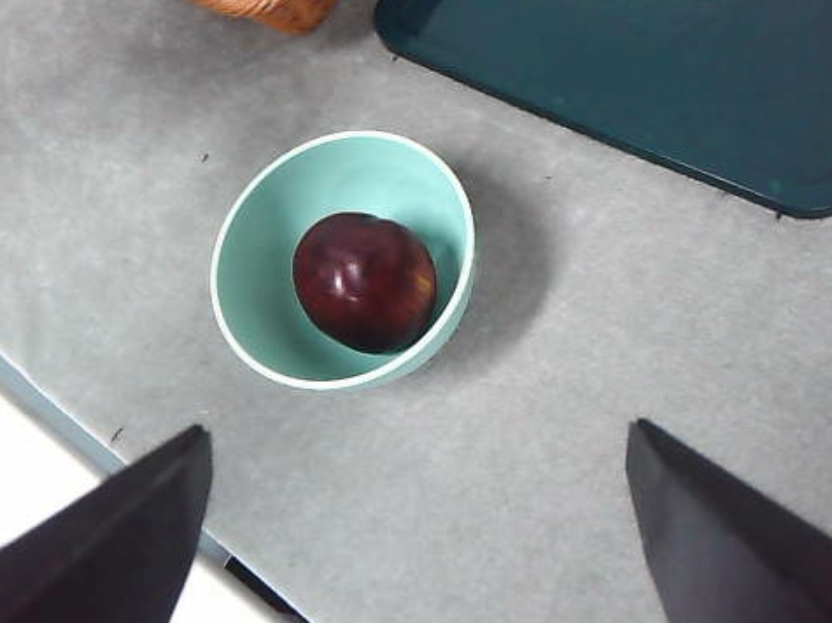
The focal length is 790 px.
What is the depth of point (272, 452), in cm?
37.2
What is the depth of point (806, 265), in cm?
33.3
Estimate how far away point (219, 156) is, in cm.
45.2
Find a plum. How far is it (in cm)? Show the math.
Location: (365, 280)
Endpoints: (293, 283), (437, 283)
Apparent span = 437 − 293 = 144 px
Real span ≈ 6.3 cm
Depth = focal length × real span / apparent span = 790 × 6.3 / 144 = 34.6 cm
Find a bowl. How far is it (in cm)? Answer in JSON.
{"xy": [261, 263], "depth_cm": 36.7}
